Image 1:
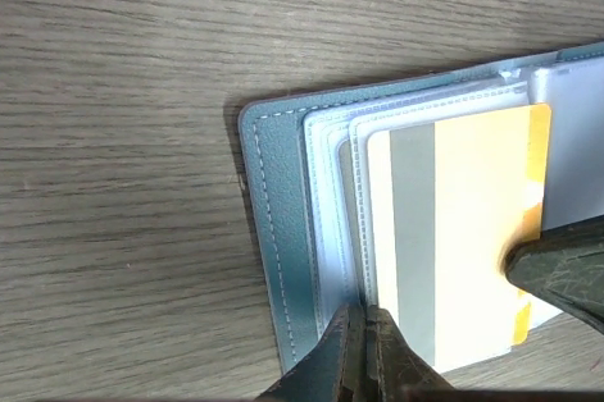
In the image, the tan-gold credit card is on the right.
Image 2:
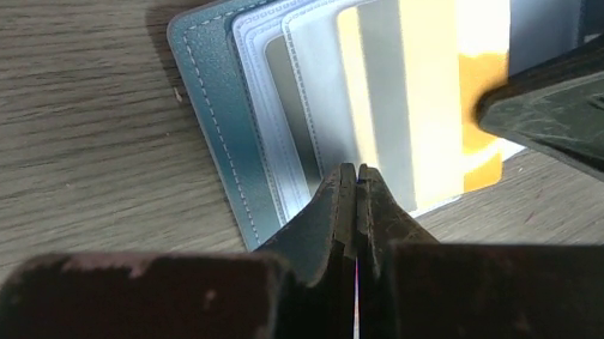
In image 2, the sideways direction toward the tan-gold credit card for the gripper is right.
